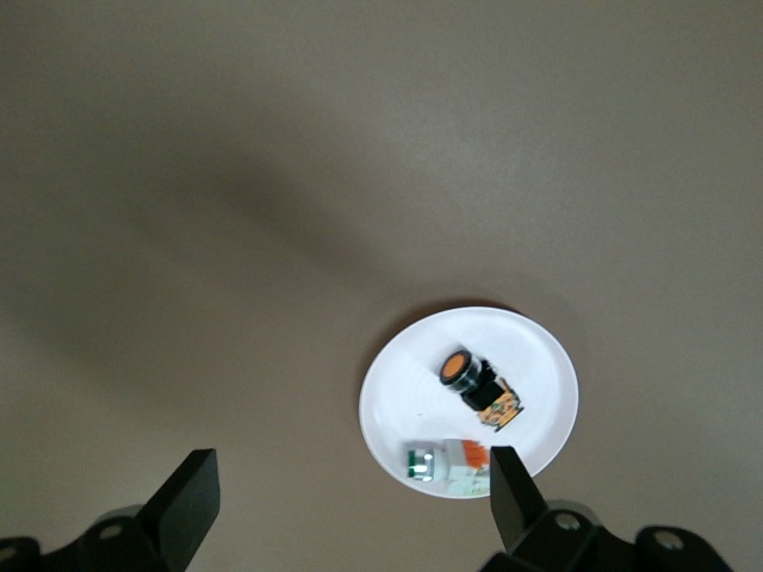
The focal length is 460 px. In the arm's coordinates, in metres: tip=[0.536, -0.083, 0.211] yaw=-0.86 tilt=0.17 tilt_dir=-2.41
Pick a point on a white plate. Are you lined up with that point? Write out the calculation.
White plate: pixel (543, 358)
Spot straight below the gripper: (366, 284)
Gap right in the image ≈ 0.148 m
Gap up in the image ≈ -0.068 m
Image right, in the arm's axes = (cos(yaw), sin(yaw)) = (cos(-0.86), sin(-0.86)) = (0.652, -0.758)
Image up, in the arm's axes = (-sin(yaw), cos(yaw)) = (0.758, 0.652)
Move = gap right * image right + gap up * image up = 0.148 * (0.652, -0.758) + (-0.068) * (0.758, 0.652) = (0.045, -0.157) m
Goal = tip + move = (0.536, -0.083) + (0.045, -0.157) = (0.581, -0.240) m
Distance to move = sqrt(0.045^2 + (-0.157)^2) = 0.163 m
Lined up (within 0.02 m)? 0.163 >= 0.02, so no
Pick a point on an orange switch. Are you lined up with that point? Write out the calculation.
Orange switch: pixel (479, 387)
Spot straight below the gripper: (366, 284)
Gap right in the image ≈ 0.089 m
Gap up in the image ≈ -0.081 m
Image right, in the arm's axes = (cos(yaw), sin(yaw)) = (cos(-0.86), sin(-0.86)) = (0.652, -0.758)
Image up, in the arm's axes = (-sin(yaw), cos(yaw)) = (0.758, 0.652)
Move = gap right * image right + gap up * image up = 0.089 * (0.652, -0.758) + (-0.081) * (0.758, 0.652) = (-0.003, -0.120) m
Goal = tip + move = (0.536, -0.083) + (-0.003, -0.120) = (0.533, -0.203) m
Distance to move = sqrt((-0.003)^2 + (-0.120)^2) = 0.120 m
Lined up (within 0.02 m)? 0.120 >= 0.02, so no
